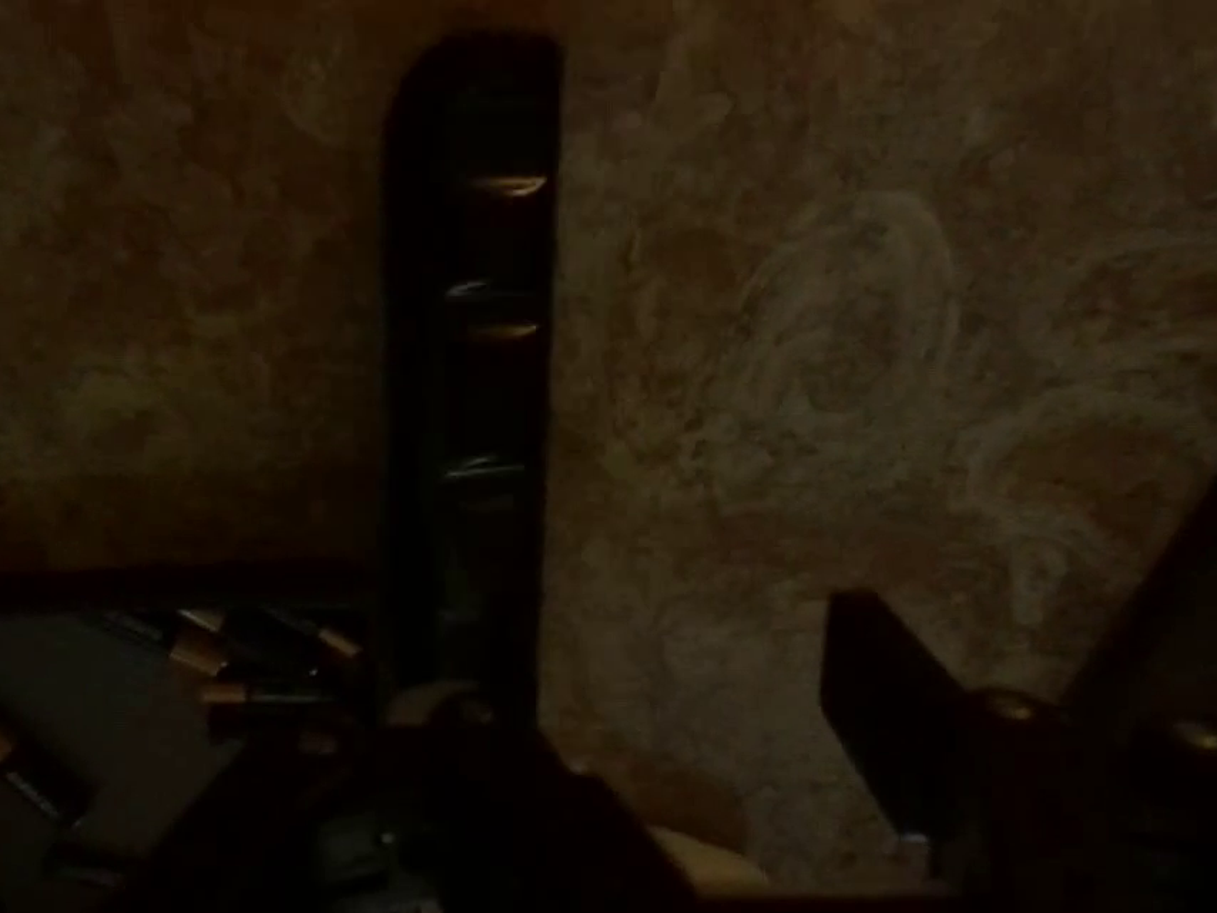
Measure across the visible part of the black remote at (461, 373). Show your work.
Physical size ≈ 4.4 cm
Opposite edges: (385, 371), (547, 376)
Apparent size = sqrt((547 - 385)^2 + (376 - 371)^2) = 162 px
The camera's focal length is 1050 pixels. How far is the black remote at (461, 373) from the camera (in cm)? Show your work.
Depth = focal length * physical size / apparent size = 1050 * 4.4 / 162 = 28.5 cm
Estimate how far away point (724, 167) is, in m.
0.29
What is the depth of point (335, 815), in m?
0.11
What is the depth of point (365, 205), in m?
0.29
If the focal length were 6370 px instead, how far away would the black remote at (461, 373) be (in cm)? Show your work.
Depth = focal length * physical size / apparent size = 6370 * 4.4 / 162 = 173.0 cm
